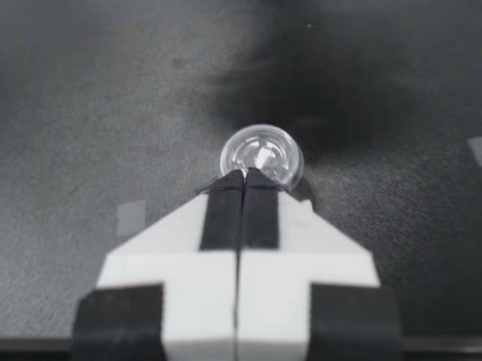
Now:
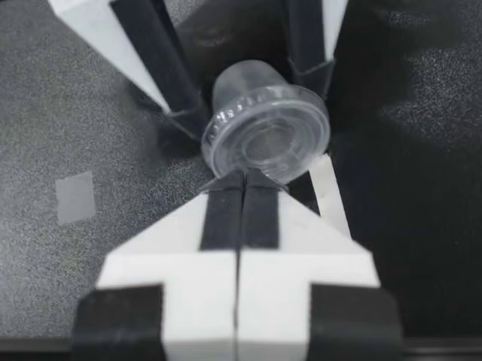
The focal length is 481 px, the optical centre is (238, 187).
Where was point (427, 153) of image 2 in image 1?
[373, 200]
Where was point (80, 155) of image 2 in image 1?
[138, 189]
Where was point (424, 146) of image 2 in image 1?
[371, 196]
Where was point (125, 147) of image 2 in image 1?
[170, 186]
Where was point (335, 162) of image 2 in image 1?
[313, 203]
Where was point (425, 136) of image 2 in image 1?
[372, 190]
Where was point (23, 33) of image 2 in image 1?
[103, 105]
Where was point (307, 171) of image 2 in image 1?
hidden
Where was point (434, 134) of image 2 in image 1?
[378, 190]
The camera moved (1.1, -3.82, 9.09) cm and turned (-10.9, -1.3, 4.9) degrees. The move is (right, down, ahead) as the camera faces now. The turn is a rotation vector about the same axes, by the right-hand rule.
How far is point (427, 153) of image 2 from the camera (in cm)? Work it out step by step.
Same point in image 1: (373, 200)
Lens distortion: small
With the camera's turn undone = (373, 200) rotated by (10.9, 1.3, -4.9) degrees = (384, 95)
Disparity in y = 95 - 153 = -58 px
Pixels from centre = 95 - 187 = -92 px
Depth = (focal length · move down - pixels from centre · move ahead) / disparity = (481 · (-3.82) - (-92) · 9.09) / (-58) = (-1837.42 - (-836.28)) / (-58) = -1001.14 / (-58) = 17.3 cm
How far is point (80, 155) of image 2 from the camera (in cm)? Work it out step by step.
Same point in image 1: (138, 189)
Lens distortion: small
With the camera's turn undone = (138, 189) rotated by (10.9, 1.3, -4.9) degrees = (144, 105)
Disparity in x = 144 - 80 = 64 px
Pixels from centre = 144 - 238 = -94 px
Depth = (focal length · move right - pixels from centre · move ahead) / disparity = (481 · 1.1 - (-94) · 9.09) / 64 = (529.1 - (-854.46)) / 64 = 1383.56 / 64 = 21.6 cm
